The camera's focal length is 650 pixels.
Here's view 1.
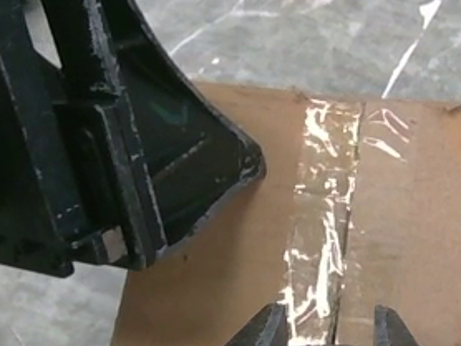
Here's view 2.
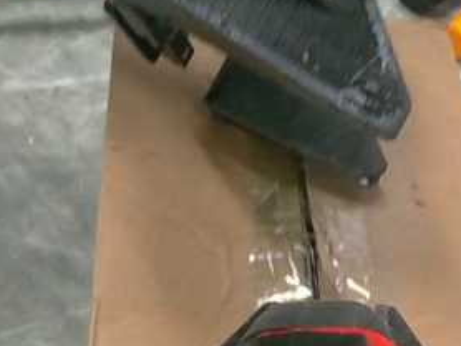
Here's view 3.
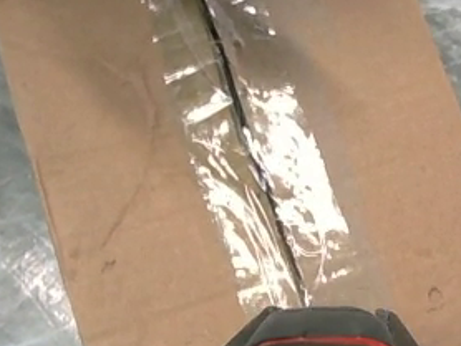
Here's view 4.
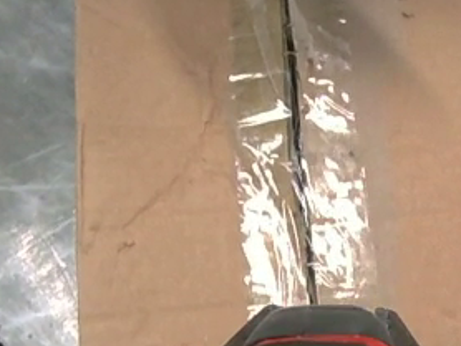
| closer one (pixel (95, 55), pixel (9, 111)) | pixel (95, 55) |
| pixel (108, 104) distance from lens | 25.8cm |
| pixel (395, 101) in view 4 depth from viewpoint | 24.6cm |
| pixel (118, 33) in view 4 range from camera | 26.8cm |
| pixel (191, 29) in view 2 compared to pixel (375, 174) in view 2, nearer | pixel (191, 29) in view 2 |
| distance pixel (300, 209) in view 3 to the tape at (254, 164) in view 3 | 2.5cm |
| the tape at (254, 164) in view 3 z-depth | 25.0cm |
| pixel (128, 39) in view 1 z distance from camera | 19.8cm |
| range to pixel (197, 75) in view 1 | 40.9cm |
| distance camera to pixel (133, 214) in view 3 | 25.4cm |
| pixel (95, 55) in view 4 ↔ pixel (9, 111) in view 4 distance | 13.2cm |
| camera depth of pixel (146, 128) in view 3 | 26.4cm |
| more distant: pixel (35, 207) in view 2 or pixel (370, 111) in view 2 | pixel (35, 207) in view 2 |
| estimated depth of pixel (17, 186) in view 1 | 18.8cm |
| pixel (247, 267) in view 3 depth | 23.9cm |
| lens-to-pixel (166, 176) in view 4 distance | 24.7cm |
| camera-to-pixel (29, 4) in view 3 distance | 28.2cm |
